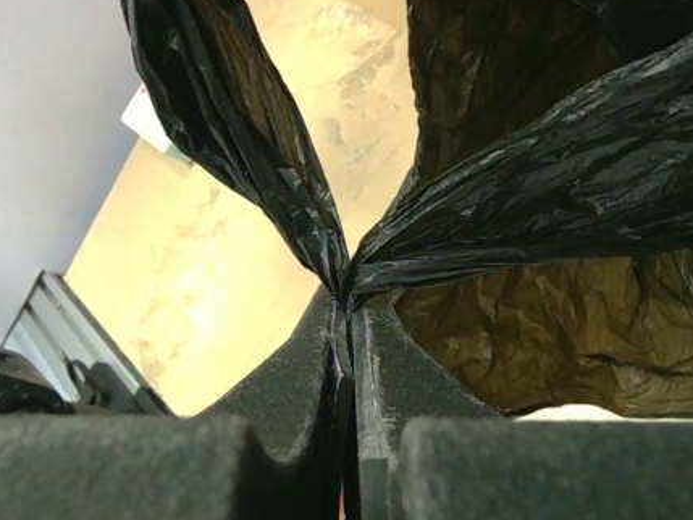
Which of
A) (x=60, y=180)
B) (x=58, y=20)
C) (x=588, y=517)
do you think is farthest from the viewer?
(x=60, y=180)

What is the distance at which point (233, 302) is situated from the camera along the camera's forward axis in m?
0.566

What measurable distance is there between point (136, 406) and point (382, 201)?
275 mm

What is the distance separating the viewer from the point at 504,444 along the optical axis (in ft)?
0.112

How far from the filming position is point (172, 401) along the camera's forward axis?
0.579 metres

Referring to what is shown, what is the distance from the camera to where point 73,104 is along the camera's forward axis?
737mm

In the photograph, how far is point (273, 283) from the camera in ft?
1.778

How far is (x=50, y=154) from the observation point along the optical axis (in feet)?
2.439

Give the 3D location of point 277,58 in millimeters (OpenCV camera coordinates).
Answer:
(-64, -184, 634)

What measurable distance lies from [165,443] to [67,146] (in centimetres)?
78.5

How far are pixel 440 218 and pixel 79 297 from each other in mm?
672

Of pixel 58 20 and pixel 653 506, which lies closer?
pixel 653 506

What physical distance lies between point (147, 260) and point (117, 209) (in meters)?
0.103

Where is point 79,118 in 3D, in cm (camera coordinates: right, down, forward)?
(-28.6, -15.2, 74.7)

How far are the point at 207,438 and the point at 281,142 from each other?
0.098 m

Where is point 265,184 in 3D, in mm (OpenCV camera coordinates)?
(-15, -14, 129)

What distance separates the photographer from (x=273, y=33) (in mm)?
652

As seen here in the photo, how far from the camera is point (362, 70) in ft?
1.804

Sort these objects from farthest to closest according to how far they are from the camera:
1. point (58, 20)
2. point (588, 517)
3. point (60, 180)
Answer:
point (60, 180), point (58, 20), point (588, 517)

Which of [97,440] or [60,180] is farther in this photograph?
[60,180]

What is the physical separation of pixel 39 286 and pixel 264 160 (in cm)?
73.3

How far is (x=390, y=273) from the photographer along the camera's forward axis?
13.2 cm
